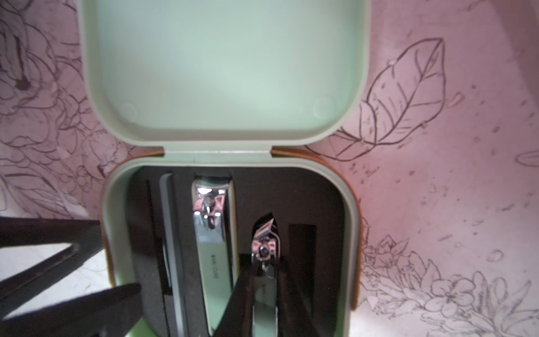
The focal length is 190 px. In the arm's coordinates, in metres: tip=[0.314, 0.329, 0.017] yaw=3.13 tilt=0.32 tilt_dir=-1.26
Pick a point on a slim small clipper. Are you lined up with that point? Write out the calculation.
Slim small clipper: at (264, 250)
Going straight down, the gripper lands at: (266, 272)
Error right in the image: about 0.000 m
Error up in the image: about 0.017 m
Image right, in the arm's axes = (cos(yaw), sin(yaw)) = (cos(3.13), sin(3.13)) = (-1.000, 0.012)
Image up, in the arm's axes = (-sin(yaw), cos(yaw)) = (-0.012, -1.000)
Move = error right * image right + error up * image up = 0.000 * (-1.000, 0.012) + 0.017 * (-0.012, -1.000) = (0.000, -0.017) m
Goal = tip + move = (0.314, 0.329) + (0.000, -0.017) = (0.314, 0.312) m
Length of the move = sqrt(0.000^2 + (-0.017)^2) = 0.017 m
Lined up (within 0.02 m)? 0.017 < 0.02, so yes
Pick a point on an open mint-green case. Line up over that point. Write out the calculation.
Open mint-green case: at (351, 233)
Going straight down, the gripper lands at: (266, 272)
Error right in the image: about 0.036 m
Error up in the image: about 0.027 m
Image right, in the arm's axes = (cos(yaw), sin(yaw)) = (cos(3.13), sin(3.13)) = (-1.000, 0.012)
Image up, in the arm's axes = (-sin(yaw), cos(yaw)) = (-0.012, -1.000)
Move = error right * image right + error up * image up = 0.036 * (-1.000, 0.012) + 0.027 * (-0.012, -1.000) = (-0.036, -0.027) m
Goal = tip + move = (0.314, 0.329) + (-0.036, -0.027) = (0.278, 0.302) m
Length of the move = sqrt((-0.036)^2 + (-0.027)^2) = 0.045 m
Lined up before moving (within 0.02 m)? 0.045 >= 0.02, so no
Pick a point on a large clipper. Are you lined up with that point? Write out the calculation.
Large clipper: at (212, 248)
Going straight down, the gripper lands at: (266, 272)
Error right in the image: about -0.022 m
Error up in the image: about 0.018 m
Image right, in the arm's axes = (cos(yaw), sin(yaw)) = (cos(3.13), sin(3.13)) = (-1.000, 0.012)
Image up, in the arm's axes = (-sin(yaw), cos(yaw)) = (-0.012, -1.000)
Move = error right * image right + error up * image up = -0.022 * (-1.000, 0.012) + 0.018 * (-0.012, -1.000) = (0.022, -0.018) m
Goal = tip + move = (0.314, 0.329) + (0.022, -0.018) = (0.336, 0.311) m
Length of the move = sqrt(0.022^2 + (-0.018)^2) = 0.028 m
Lined up (within 0.02 m)? 0.028 >= 0.02, so no
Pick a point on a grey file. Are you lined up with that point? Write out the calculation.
Grey file: at (169, 232)
Going straight down, the gripper lands at: (266, 272)
Error right in the image: about -0.042 m
Error up in the image: about 0.024 m
Image right, in the arm's axes = (cos(yaw), sin(yaw)) = (cos(3.13), sin(3.13)) = (-1.000, 0.012)
Image up, in the arm's axes = (-sin(yaw), cos(yaw)) = (-0.012, -1.000)
Move = error right * image right + error up * image up = -0.042 * (-1.000, 0.012) + 0.024 * (-0.012, -1.000) = (0.042, -0.025) m
Goal = tip + move = (0.314, 0.329) + (0.042, -0.025) = (0.356, 0.304) m
Length of the move = sqrt(0.042^2 + (-0.025)^2) = 0.049 m
Lined up (within 0.02 m)? 0.049 >= 0.02, so no
